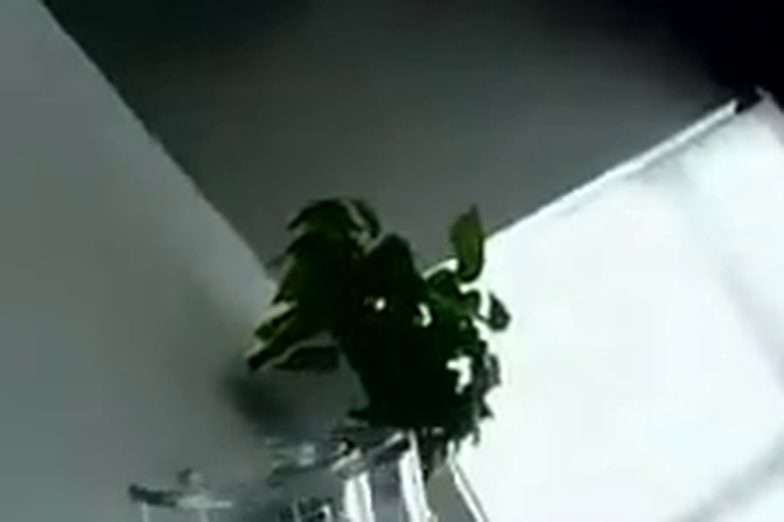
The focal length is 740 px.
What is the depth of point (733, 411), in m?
2.26
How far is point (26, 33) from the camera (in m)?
0.75
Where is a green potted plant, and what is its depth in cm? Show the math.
Pixel: (372, 317)
Edge pixels: (277, 293), (490, 350)
Span in pixels = √((490 - 277)² + (350 - 293)²) = 220 px
True span ≈ 27.6 cm
Depth = focal length × true span / span in pixels = 740 × 27.6 / 220 = 92.8 cm
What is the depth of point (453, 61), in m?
2.82
